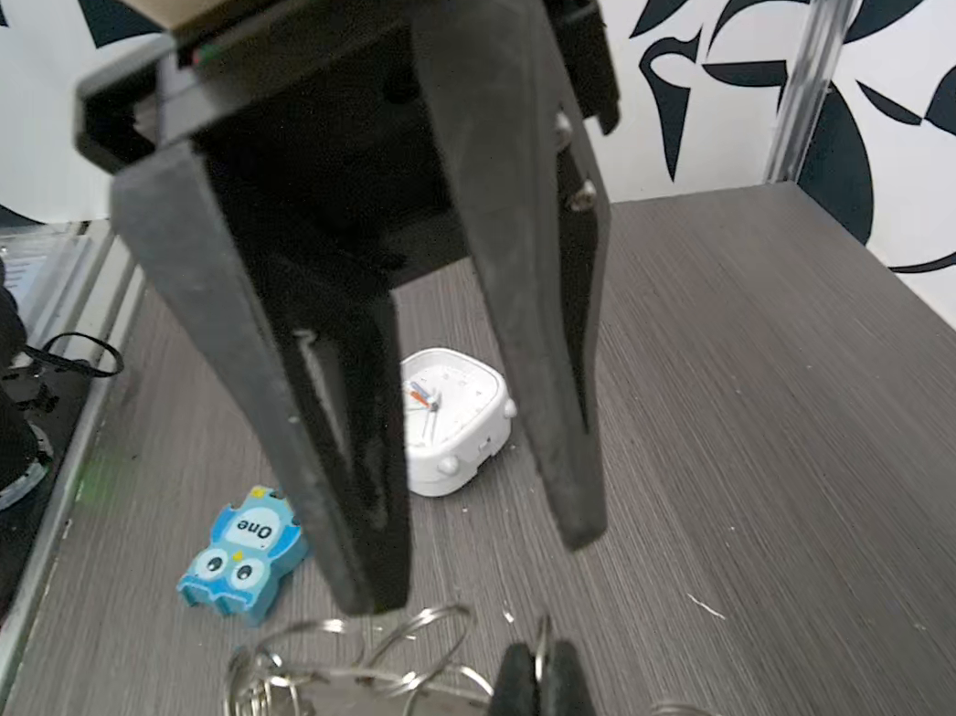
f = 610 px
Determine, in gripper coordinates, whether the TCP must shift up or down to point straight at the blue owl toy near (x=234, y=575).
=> down
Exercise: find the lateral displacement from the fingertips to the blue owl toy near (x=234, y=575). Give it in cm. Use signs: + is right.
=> -16.8
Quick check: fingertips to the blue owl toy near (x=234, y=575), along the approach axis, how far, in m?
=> 0.189
